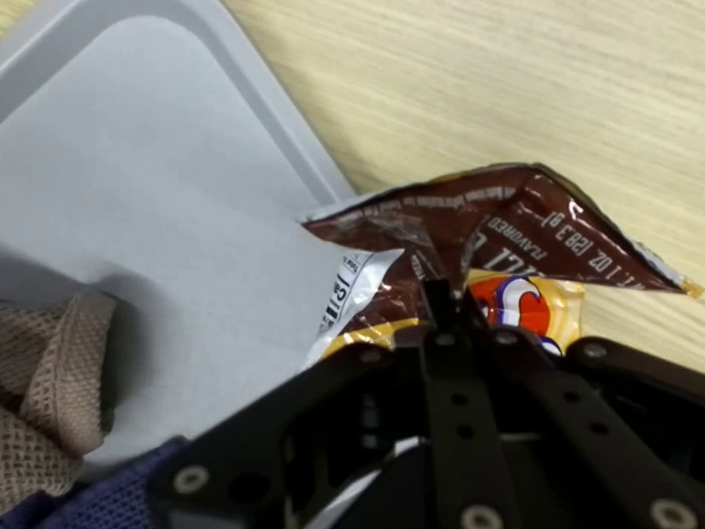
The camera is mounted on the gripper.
Operator: From the viewpoint of this shot, is the grey tray @ (203,184) under 400 millimeters away? True or false?
Robot: True.
Operator: From this vantage point, how far off is pixel (667,487)? (Unit: millimetres) Tell me briefly.
Robot: Somewhere near 74 millimeters.
Operator: The grey tray @ (203,184) from pixel (667,487), distance? (Unit: millimetres) Tell me briefly.
Robot: Around 230 millimeters, point to point.
Operator: how far is it pixel (230,329) to pixel (163,120)
(Unit: millimetres) Tell me briefly.
Robot: Somewhere around 110 millimeters.
Operator: Tell me the distance from the camera to pixel (62,435). (Unit: millimetres) Tell me briefly.
Robot: I'd estimate 249 millimeters.
Operator: Estimate the distance between the camera and pixel (131,41). (Unit: millimetres) Tell me briefly.
Robot: About 245 millimeters from the camera.
